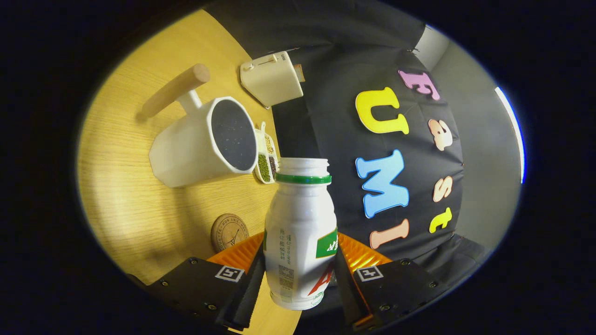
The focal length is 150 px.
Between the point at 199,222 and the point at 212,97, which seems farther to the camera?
the point at 212,97

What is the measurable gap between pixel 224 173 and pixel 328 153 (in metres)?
0.60

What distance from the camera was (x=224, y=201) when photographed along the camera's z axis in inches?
8.38

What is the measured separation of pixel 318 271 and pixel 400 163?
28.44 inches

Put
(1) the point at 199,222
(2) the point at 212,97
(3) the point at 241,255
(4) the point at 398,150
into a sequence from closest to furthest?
1. (3) the point at 241,255
2. (1) the point at 199,222
3. (2) the point at 212,97
4. (4) the point at 398,150

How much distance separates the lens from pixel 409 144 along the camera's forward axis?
605 millimetres

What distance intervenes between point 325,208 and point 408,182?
0.74 meters

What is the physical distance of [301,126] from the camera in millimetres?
682

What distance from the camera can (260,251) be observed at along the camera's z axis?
0.10 m

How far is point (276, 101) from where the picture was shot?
0.50 meters

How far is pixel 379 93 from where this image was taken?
606mm

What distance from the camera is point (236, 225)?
0.21m

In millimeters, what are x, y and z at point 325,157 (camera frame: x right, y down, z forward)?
(113, -80, 675)

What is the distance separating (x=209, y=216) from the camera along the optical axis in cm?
17.0

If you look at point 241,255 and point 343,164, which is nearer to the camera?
point 241,255

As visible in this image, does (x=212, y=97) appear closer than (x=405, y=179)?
Yes

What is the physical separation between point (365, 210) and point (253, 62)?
81.8 cm

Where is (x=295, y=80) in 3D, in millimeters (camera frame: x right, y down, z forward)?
(-13, -333, 392)

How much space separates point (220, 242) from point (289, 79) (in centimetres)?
48.9

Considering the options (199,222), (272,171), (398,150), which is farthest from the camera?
(398,150)

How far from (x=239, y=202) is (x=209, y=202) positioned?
7.2 cm

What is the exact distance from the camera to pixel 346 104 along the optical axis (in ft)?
2.10

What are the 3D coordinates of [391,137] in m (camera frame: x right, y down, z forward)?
(0.439, -0.200, 0.619)
